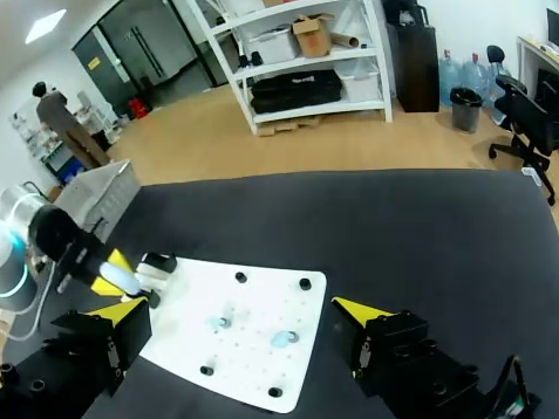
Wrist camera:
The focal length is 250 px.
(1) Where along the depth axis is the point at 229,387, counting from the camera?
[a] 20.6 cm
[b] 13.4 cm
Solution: a
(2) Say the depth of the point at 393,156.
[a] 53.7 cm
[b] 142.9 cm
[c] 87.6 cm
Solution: b
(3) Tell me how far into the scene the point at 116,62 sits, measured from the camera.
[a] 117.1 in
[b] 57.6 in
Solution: a
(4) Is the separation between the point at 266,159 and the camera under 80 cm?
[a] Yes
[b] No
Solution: b
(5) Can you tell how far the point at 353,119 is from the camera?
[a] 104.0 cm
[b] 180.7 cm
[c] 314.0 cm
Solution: b
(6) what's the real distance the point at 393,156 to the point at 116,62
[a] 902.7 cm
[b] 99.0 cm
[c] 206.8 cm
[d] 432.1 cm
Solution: d
